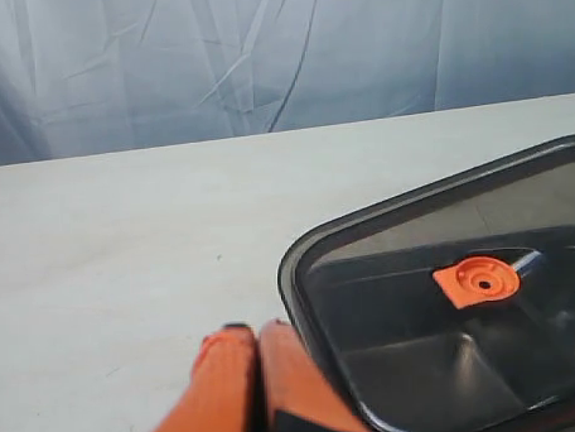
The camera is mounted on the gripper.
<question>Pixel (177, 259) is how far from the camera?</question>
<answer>Roughly 484 mm</answer>
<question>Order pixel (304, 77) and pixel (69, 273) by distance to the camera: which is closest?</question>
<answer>Pixel (69, 273)</answer>
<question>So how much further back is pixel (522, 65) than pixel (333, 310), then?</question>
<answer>Roughly 466 mm</answer>
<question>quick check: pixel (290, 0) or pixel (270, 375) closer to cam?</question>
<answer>Pixel (270, 375)</answer>
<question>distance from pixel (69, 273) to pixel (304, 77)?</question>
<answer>Roughly 407 mm</answer>
